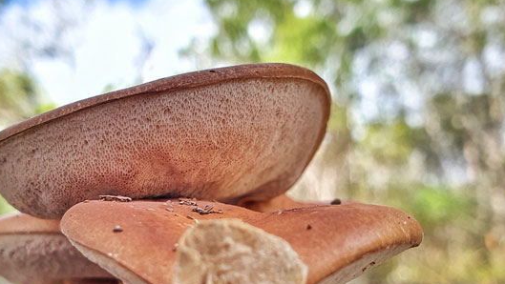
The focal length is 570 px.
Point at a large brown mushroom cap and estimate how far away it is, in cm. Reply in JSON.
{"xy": [302, 228], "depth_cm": 16.4}
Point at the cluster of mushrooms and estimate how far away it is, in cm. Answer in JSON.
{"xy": [185, 216], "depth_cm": 18.1}
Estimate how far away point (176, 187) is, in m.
0.218
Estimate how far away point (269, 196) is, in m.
0.258
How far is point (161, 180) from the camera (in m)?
0.212
